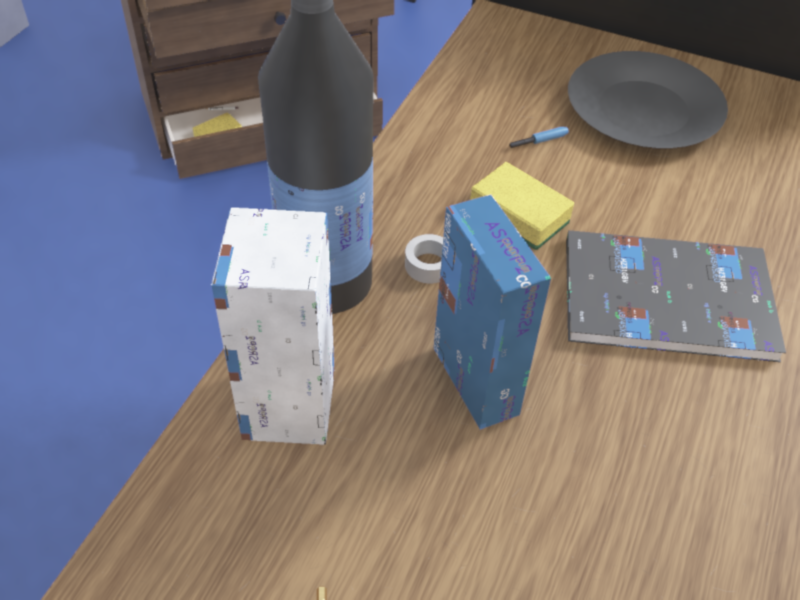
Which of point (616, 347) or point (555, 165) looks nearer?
point (616, 347)

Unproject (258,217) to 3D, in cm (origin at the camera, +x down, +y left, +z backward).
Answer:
(-5.9, 10.1, -64.8)

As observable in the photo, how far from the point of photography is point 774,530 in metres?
0.71

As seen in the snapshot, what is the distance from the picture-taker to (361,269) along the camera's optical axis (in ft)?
2.69

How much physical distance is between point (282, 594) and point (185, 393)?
130.8 centimetres

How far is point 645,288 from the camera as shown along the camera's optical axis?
2.805 ft

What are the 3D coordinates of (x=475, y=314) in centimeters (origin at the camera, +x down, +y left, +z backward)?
(1.1, -5.8, -69.5)

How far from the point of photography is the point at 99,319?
2.05m

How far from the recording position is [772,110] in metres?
1.06

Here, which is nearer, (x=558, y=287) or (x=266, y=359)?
(x=266, y=359)

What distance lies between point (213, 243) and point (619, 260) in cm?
149.4

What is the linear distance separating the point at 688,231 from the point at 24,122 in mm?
2093

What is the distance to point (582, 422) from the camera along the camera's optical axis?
77.2 centimetres

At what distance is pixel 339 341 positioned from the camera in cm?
82.2

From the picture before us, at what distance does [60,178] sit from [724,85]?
1786 millimetres

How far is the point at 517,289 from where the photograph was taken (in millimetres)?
635

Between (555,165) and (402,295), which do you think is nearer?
(402,295)
